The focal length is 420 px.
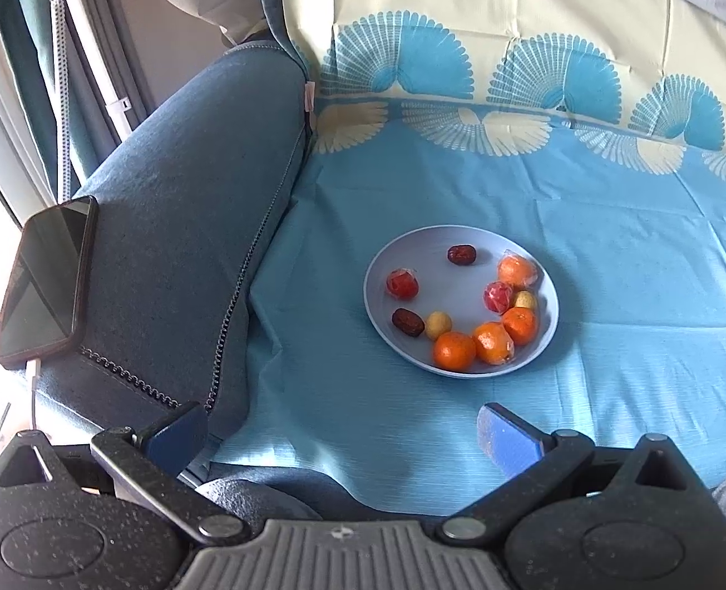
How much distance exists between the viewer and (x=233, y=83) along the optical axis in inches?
20.04

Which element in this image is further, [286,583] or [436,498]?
[436,498]

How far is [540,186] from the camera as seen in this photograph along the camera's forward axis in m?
0.55

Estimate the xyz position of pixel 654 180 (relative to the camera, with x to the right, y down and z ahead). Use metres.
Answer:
(0.495, -0.196, 0.555)

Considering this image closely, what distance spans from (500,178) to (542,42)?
291mm

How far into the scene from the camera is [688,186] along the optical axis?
1.784 feet

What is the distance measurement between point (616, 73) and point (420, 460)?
0.74 metres

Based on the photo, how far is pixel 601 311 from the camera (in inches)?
15.78

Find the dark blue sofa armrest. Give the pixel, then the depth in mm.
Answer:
[174, 224], 327 mm

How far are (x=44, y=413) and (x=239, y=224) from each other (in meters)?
0.27

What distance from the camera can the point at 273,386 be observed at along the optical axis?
0.34 metres

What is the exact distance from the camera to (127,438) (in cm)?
8.8

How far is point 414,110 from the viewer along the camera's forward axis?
684 millimetres

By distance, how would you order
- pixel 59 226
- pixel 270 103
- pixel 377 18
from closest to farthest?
pixel 59 226
pixel 270 103
pixel 377 18

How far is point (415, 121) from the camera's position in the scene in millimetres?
681

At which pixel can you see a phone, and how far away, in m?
(47, 274), 0.241 m

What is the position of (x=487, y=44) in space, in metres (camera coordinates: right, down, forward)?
(0.217, -0.429, 0.593)

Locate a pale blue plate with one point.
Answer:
[385,291]

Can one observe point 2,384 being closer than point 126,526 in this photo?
No

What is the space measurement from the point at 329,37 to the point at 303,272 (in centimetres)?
43.9
